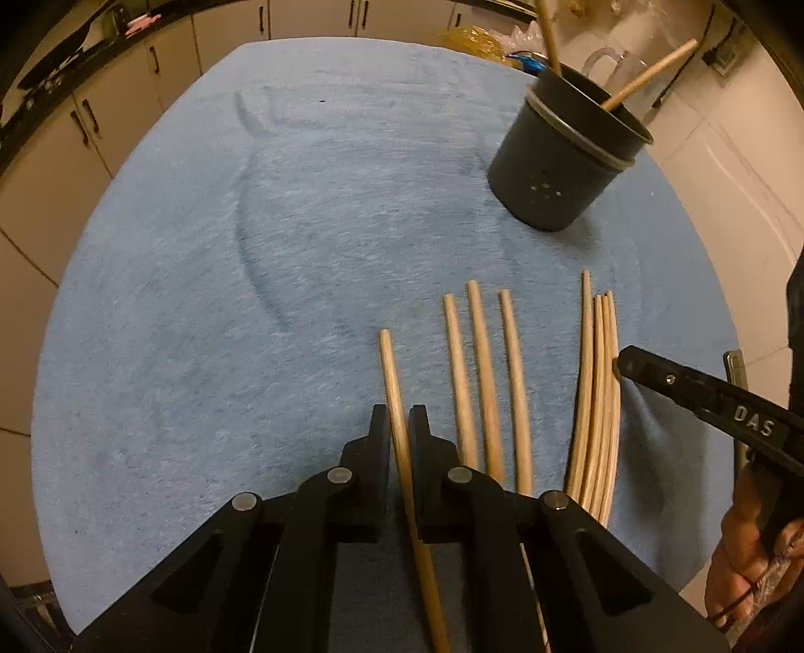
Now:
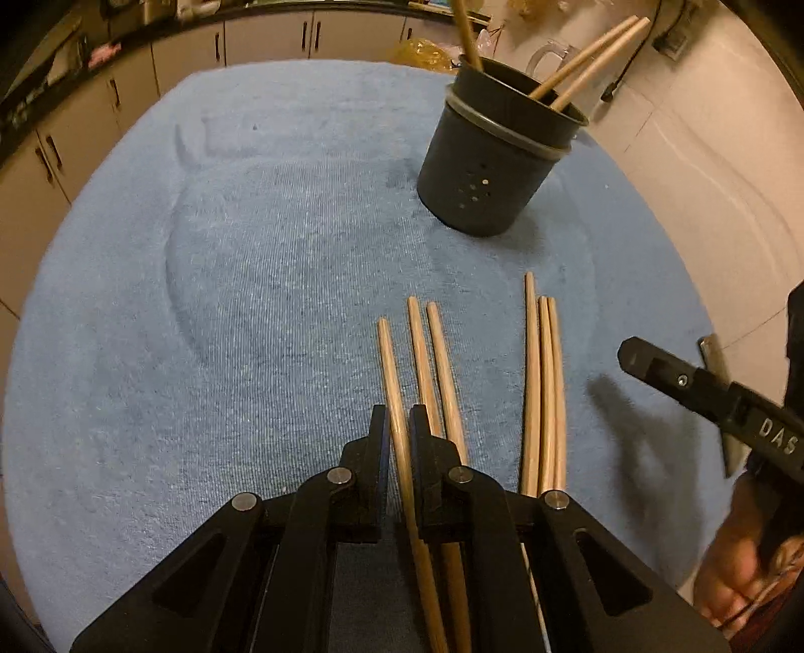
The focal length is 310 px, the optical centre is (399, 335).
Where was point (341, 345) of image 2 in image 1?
[422, 321]
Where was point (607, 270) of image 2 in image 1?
[651, 275]
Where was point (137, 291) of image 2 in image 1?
[205, 253]
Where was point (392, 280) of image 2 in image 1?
[468, 263]
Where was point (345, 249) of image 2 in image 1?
[424, 230]
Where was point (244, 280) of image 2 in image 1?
[326, 249]
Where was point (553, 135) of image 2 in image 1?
[620, 147]
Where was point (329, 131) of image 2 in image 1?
[398, 112]
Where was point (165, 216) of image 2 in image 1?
[234, 181]
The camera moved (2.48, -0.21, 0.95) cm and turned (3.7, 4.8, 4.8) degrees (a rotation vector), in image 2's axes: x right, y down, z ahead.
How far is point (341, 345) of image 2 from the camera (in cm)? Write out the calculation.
Same point in image 1: (422, 321)
Lens distortion: small
Without the rotation = (422, 321) rotated by (-3.7, -4.8, -4.8) degrees = (396, 340)
Parallax in x = 396 - 341 = 55 px
Pixels from centre = 396 - 399 = -3 px
Depth = (focal length · move right - pixels from centre · move ahead) / parallax = (310 · 2.48 - (-3) · 0.95) / 55 = (768.8 - (-2.85)) / 55 = 771.65 / 55 = 14.0 cm
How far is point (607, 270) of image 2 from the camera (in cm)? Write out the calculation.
Same point in image 1: (651, 275)
Lens distortion: too large to triangulate
Depth by eye ≈ 21.5 cm
